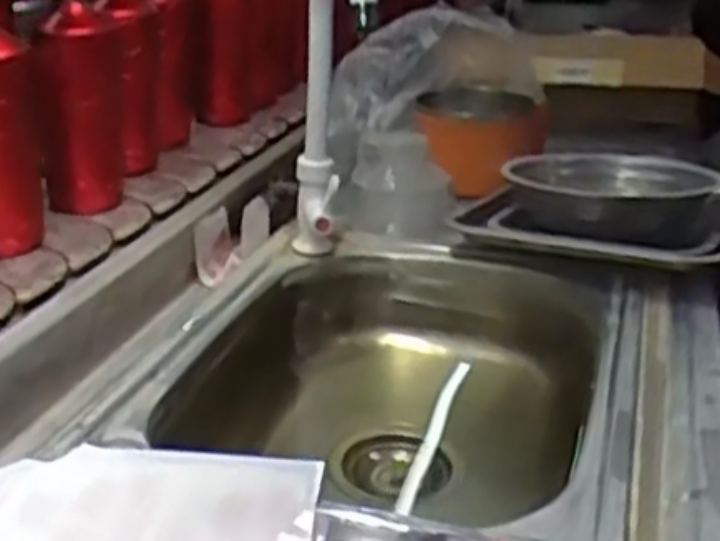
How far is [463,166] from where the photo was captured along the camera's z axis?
1112mm

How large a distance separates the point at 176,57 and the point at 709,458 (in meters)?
0.714

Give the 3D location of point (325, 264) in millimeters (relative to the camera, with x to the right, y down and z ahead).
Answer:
(-32, -6, 946)

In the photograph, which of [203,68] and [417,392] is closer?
[417,392]

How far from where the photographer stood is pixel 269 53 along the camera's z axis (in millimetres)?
1360

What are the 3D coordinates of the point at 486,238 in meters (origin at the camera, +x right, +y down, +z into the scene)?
(0.115, -0.030, 0.917)

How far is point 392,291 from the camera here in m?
0.978

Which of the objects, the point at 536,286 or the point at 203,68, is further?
the point at 203,68

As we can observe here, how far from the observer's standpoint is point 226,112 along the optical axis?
4.144 feet

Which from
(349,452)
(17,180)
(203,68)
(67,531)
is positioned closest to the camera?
(67,531)

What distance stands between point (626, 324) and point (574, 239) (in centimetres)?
9.8

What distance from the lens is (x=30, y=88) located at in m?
0.856

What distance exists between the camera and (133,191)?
1.016m

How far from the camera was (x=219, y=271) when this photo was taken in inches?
38.45

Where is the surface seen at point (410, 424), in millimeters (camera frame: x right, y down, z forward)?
(39, 120, 786)

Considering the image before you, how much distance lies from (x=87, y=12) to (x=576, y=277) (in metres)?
0.508

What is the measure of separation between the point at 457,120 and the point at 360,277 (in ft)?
0.751

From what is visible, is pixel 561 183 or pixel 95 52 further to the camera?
pixel 561 183

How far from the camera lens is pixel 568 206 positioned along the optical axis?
91.4cm

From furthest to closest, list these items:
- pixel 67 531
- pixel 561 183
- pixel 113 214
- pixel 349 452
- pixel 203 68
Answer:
pixel 203 68, pixel 561 183, pixel 113 214, pixel 349 452, pixel 67 531

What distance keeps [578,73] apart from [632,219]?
1.750 ft

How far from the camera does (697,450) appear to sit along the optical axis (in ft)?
2.086

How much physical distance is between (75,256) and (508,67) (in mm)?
601
